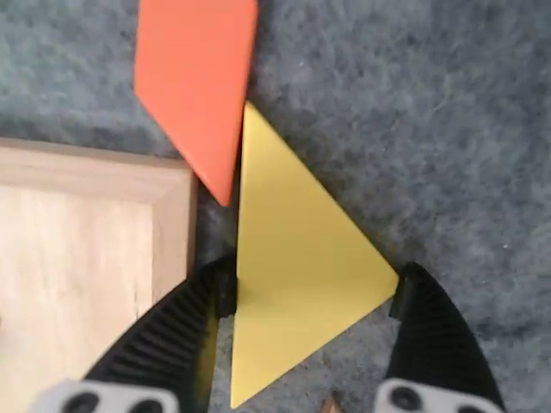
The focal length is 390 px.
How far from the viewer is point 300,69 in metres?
0.098

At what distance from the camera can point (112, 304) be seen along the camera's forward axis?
0.405ft

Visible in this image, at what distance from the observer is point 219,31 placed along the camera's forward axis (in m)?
0.090

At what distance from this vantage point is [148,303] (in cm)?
12.3

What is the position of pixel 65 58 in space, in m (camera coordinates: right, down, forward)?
(-0.055, -0.038, 0.098)

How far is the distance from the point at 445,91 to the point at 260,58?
48 millimetres

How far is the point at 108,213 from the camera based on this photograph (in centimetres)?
11.3

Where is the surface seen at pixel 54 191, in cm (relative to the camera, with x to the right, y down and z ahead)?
(-6.2, -0.4, 10.6)

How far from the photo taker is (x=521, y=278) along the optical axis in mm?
117

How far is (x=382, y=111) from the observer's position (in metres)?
0.101

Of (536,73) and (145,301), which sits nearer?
(536,73)

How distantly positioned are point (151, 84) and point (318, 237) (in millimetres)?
59

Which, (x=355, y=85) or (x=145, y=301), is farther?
(x=145, y=301)

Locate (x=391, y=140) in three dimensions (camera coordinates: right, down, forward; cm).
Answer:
(2.9, -1.8, 10.4)

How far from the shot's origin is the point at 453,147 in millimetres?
104

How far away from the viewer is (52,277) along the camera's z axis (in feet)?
0.396

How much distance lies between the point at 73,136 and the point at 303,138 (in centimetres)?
6.2

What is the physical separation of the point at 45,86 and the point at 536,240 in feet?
0.464

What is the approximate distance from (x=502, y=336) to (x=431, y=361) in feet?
0.179

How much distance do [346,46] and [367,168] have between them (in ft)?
0.104
